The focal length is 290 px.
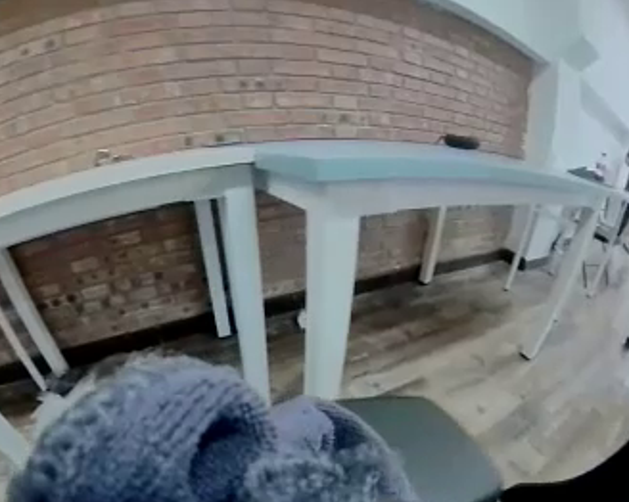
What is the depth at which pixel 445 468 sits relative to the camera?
107 millimetres

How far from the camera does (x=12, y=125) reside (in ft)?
2.059

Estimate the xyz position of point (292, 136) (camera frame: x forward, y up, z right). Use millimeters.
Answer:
(1132, 437, -73)

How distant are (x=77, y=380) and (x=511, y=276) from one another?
2350 mm

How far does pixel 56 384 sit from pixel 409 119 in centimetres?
191.0

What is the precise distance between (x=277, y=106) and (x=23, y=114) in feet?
2.785

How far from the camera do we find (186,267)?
1.076 metres

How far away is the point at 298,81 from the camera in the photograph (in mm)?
1076

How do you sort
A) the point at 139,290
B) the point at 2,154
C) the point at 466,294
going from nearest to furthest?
1. the point at 2,154
2. the point at 139,290
3. the point at 466,294

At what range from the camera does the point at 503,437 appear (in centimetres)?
77.2

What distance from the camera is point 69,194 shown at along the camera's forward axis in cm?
35.1

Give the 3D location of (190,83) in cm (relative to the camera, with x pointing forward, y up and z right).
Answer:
(89.8, 57.9, -37.6)

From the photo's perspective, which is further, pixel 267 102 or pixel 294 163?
pixel 267 102

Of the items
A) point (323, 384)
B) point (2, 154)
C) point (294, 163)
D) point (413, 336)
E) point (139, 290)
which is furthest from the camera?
point (413, 336)

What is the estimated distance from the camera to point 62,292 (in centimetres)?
84.1

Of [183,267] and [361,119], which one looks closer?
[183,267]

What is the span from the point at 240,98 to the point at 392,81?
675 millimetres

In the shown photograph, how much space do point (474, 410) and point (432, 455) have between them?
39.84 inches

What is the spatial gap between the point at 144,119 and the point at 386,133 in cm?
97.3

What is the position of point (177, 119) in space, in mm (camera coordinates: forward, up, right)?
(911, 462, -431)

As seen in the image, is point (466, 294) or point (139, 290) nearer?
point (139, 290)

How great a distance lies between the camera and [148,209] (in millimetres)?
942

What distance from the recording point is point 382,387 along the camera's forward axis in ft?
3.140
